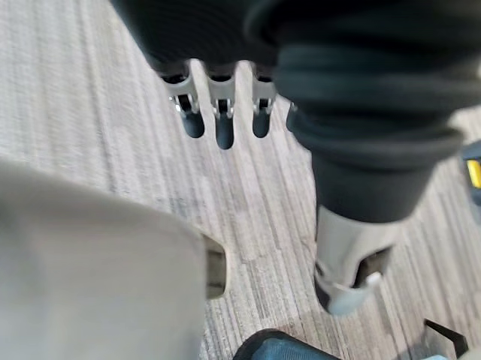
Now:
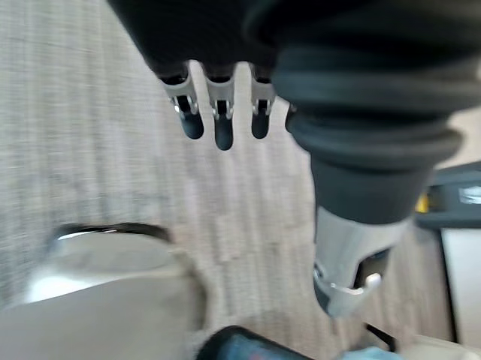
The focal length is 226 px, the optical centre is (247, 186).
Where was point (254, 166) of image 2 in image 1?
[271, 157]
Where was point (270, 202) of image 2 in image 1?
[295, 193]
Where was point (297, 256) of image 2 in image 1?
hidden
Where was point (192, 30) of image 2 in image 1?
on the gripper
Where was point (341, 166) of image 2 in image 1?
on the gripper
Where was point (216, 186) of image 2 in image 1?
[232, 181]
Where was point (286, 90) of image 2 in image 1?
on the gripper
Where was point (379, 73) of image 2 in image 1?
on the gripper
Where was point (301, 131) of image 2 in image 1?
on the gripper
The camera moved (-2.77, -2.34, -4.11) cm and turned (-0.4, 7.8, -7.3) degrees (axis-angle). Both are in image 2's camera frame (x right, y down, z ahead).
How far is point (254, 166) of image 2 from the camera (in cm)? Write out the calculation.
Same point in image 1: (271, 157)
Lens distortion: small
Without the rotation = (271, 157) rotated by (0.4, -7.8, 7.3) degrees = (244, 157)
Shift in x = 244 - 254 = -10 px
Pixels from centre = 244 - 247 = -3 px
Depth = (focal length * move right - pixels from centre * move ahead) / shift = (226 * (-2.77) - (-3) * (-4.11)) / (-10) = (-626.02 - 12.33) / (-10) = -638.35 / (-10) = 63.8 cm
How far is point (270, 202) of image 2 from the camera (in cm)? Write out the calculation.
Same point in image 1: (295, 193)
Lens distortion: small
Without the rotation = (295, 193) rotated by (0.4, -7.8, 7.3) degrees = (262, 195)
Shift in x = 262 - 270 = -8 px, too small to triangulate
Estimated depth ~ 66.6 cm
